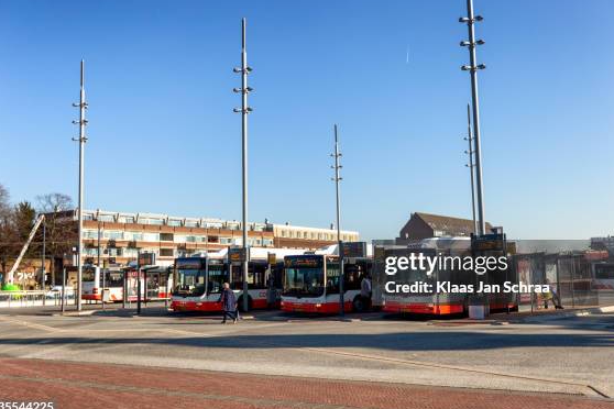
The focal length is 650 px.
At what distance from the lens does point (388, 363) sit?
1398 centimetres

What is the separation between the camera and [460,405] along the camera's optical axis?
956cm

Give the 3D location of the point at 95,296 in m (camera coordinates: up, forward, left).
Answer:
(-6.69, 47.61, 15.43)

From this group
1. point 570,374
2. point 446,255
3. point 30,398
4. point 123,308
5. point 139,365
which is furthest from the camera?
point 123,308

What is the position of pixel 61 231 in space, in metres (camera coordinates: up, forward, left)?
(-3.04, 73.54, 27.68)

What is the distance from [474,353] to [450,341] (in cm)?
240

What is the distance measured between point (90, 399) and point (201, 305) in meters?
20.9

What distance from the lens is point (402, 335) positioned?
19.3m

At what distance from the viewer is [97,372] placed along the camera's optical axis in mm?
13259

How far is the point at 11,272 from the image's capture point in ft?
197

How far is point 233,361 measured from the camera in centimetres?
1479

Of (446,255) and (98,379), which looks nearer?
(98,379)

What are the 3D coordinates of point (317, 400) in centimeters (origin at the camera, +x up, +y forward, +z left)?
(-301, 1001, -16)

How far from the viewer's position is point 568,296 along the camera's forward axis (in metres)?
31.1

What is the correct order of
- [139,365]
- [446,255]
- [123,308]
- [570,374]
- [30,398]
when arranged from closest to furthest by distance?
[30,398] → [570,374] → [139,365] → [446,255] → [123,308]

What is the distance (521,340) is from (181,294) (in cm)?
1846

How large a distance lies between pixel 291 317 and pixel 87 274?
84.2 ft

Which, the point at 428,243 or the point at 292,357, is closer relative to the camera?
the point at 292,357

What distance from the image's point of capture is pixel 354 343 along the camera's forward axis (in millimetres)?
17608

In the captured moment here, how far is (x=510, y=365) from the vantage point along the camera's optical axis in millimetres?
13295

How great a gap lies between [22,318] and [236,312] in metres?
12.2

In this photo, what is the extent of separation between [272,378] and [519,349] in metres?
6.63

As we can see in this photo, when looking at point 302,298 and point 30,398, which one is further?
point 302,298
